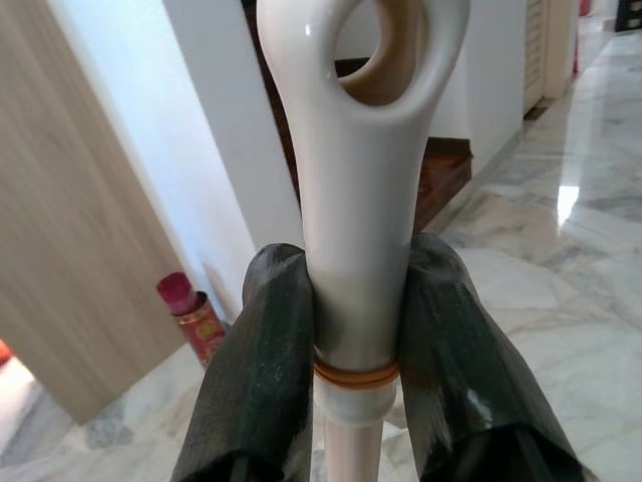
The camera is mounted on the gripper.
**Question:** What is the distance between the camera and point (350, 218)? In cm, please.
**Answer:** Close to 7.1 centimeters.

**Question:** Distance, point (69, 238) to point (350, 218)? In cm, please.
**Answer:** approx 106.4 centimeters

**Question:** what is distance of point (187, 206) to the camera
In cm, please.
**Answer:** Roughly 95.2 centimeters.

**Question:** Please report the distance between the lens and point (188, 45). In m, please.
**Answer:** About 0.704 meters.

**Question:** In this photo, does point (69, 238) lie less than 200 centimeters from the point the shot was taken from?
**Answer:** Yes.

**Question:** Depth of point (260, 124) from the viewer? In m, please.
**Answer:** Roughly 0.833 meters from the viewpoint.

